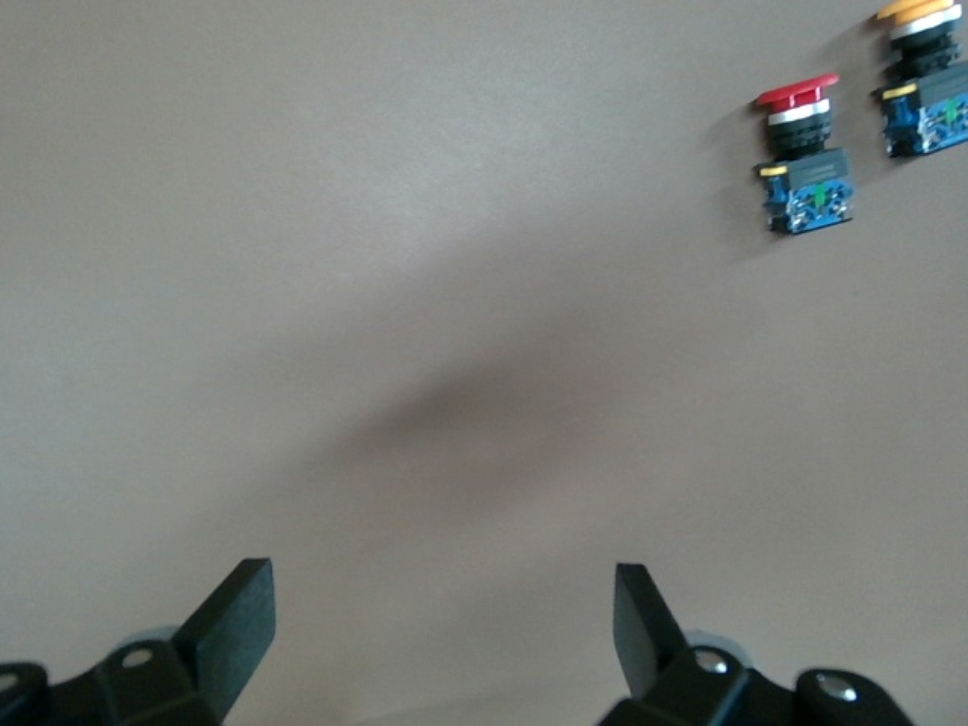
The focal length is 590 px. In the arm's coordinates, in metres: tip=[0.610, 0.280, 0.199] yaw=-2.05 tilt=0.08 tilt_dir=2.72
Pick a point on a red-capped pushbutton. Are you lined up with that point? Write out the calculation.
Red-capped pushbutton: pixel (791, 97)
Where the gripper would land: (465, 396)
Gap right in the picture ≈ 0.177 m
Gap up in the picture ≈ 0.167 m
Picture right, in the arm's axes = (cos(yaw), sin(yaw)) = (cos(-2.05), sin(-2.05)) = (-0.461, -0.887)
Picture up, in the arm's axes = (-sin(yaw), cos(yaw)) = (0.887, -0.461)
Move = gap right · picture right + gap up · picture up = 0.177 · (-0.461, -0.887) + 0.167 · (0.887, -0.461) = (0.067, -0.234) m
New position = tip + move = (0.610, 0.280) + (0.067, -0.234) = (0.677, 0.046) m
Distance to move = √(0.067² + (-0.234)²) = 0.243 m
Lined up (within 0.02 m)? 0.243 ≥ 0.02, so no
